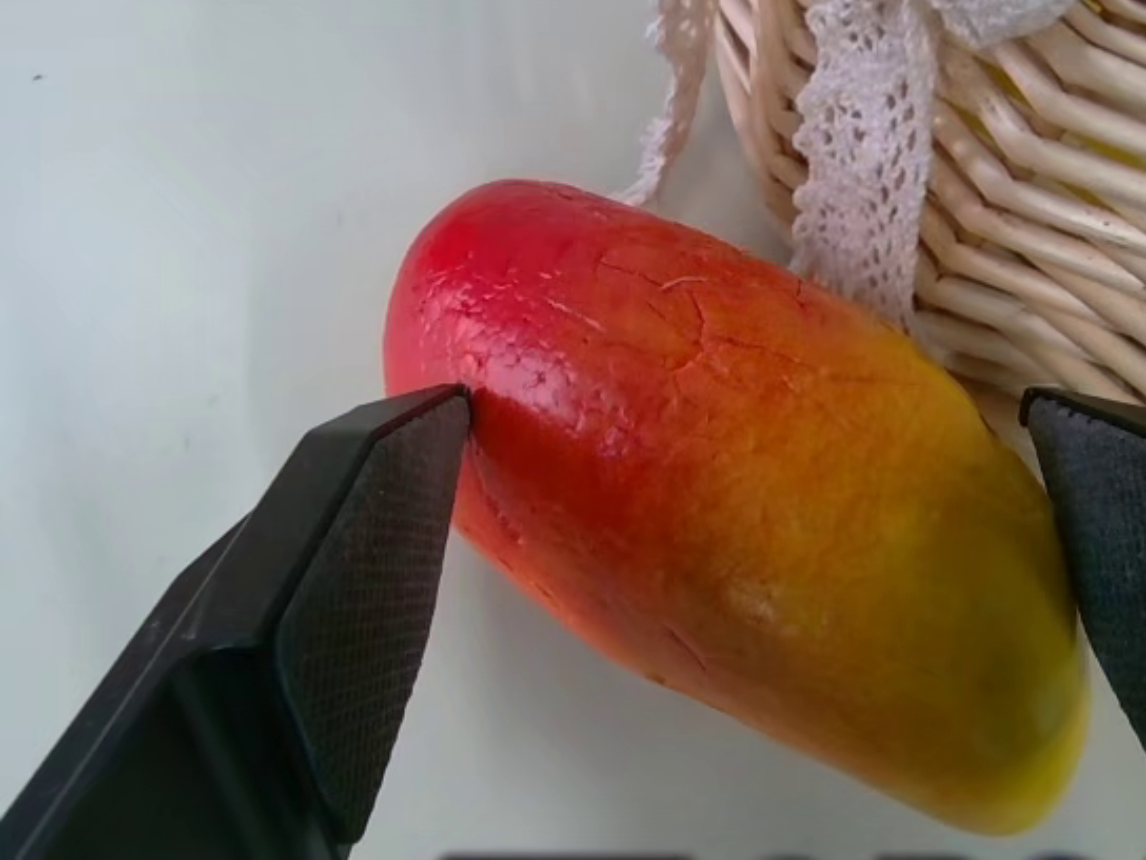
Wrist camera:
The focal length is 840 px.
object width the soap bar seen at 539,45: soap bar not visible
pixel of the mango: 729,587
